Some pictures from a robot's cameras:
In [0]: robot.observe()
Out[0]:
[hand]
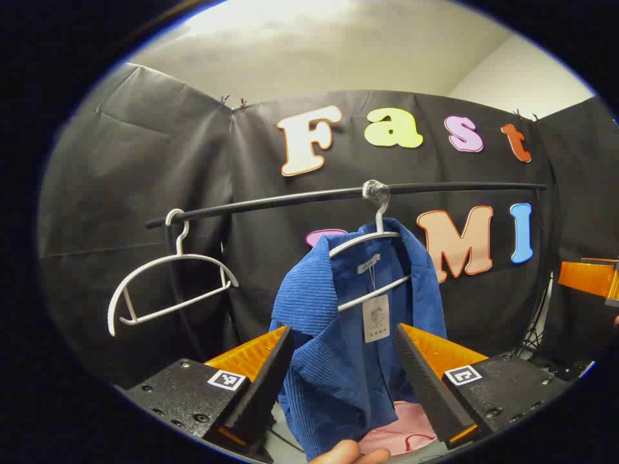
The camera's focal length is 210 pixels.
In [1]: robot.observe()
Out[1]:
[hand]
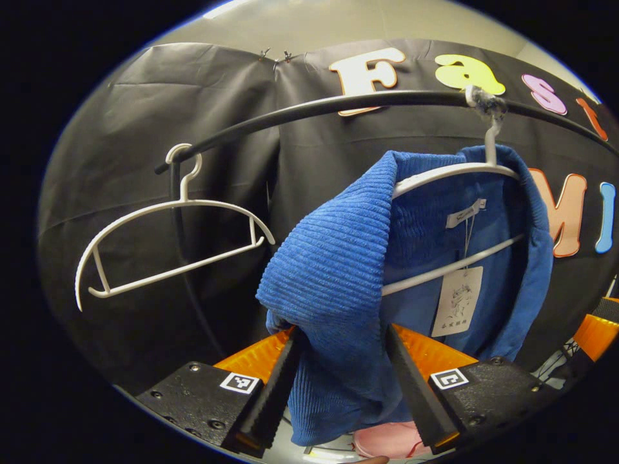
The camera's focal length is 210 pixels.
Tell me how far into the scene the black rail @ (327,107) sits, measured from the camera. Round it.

15 centimetres.

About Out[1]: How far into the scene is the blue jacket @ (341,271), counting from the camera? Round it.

9 centimetres.

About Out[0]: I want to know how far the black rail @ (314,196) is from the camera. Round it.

30 centimetres.

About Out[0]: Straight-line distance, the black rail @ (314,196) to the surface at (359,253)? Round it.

11 centimetres.

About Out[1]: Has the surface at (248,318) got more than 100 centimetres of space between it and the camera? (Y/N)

N.

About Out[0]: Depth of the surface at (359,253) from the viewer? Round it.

27 centimetres.

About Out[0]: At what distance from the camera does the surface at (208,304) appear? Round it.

61 centimetres.

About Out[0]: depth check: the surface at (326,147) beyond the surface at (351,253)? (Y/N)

Y.

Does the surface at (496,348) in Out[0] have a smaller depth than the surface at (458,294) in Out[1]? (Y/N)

N.

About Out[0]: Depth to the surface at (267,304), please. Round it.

70 centimetres.

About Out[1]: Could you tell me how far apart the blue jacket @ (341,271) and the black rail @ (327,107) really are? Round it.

15 centimetres.

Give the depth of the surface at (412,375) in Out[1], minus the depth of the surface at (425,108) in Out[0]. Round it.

-57 centimetres.

